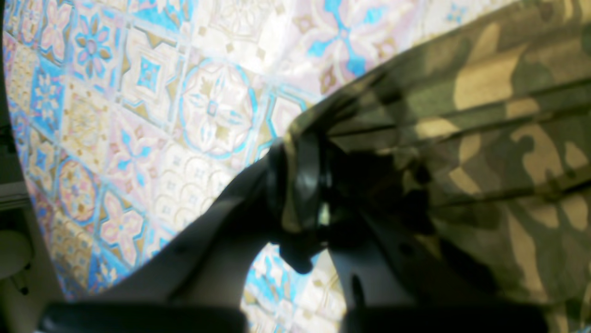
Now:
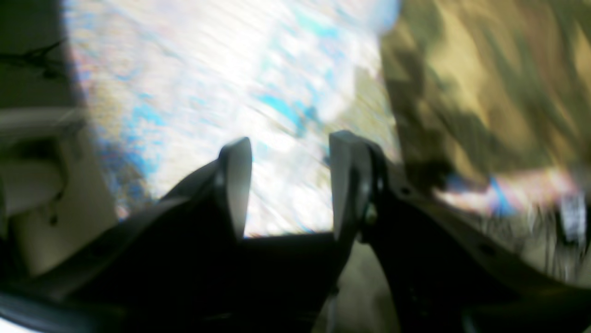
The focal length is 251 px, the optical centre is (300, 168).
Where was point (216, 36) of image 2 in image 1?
[194, 204]
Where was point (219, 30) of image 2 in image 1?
[197, 199]
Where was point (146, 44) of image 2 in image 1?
[120, 189]
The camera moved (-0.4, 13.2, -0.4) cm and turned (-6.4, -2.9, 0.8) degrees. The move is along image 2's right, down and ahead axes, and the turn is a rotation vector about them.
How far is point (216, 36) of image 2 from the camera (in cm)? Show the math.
In image 1: (194, 204)
Lens distortion: small
Corrected for the turn = (194, 204) rotated by (6.4, 2.9, -0.8) degrees = (210, 177)
Parallax in y = 177 − 36 = 141 px
Pixels from centre = 177 − 168 = 9 px
Depth = (focal length × move down − pixels from centre × move ahead) / parallax = (251 × 13.2 − 9 × (-0.4)) / 141 = (3313.2 − (-3.6)) / 141 = 3316.8 / 141 = 23.5 cm
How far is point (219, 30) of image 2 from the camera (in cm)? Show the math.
In image 1: (197, 199)
Lens distortion: small
Corrected for the turn = (197, 199) rotated by (6.4, 2.9, -0.8) degrees = (213, 172)
Parallax in y = 172 − 30 = 142 px
Pixels from centre = 172 − 168 = 4 px
Depth = (focal length × move down − pixels from centre × move ahead) / parallax = (251 × 13.2 − 4 × (-0.4)) / 142 = (3313.2 − (-1.6)) / 142 = 3314.8 / 142 = 23.3 cm
